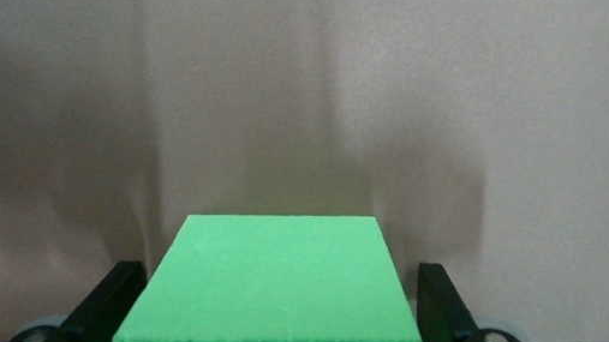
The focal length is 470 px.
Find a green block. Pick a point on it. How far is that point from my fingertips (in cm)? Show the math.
Where the fingertips would meet: at (280, 290), depth ≈ 16.4 cm
Green block: at (273, 306), depth ≈ 10.2 cm
Forward = object depth − fingertip depth = 10.2 − 16.4 = -6.2 cm
Right of the fingertips ≈ 0.2 cm
Down from the fingertips ≈ -2.0 cm
Straight-line distance = √(forward² + right² + down²) = √((-6.2)² + 0.2² + (-2.0)²) = 6.5 cm
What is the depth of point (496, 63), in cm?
14.0
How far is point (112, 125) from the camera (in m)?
0.142
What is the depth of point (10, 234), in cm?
14.8
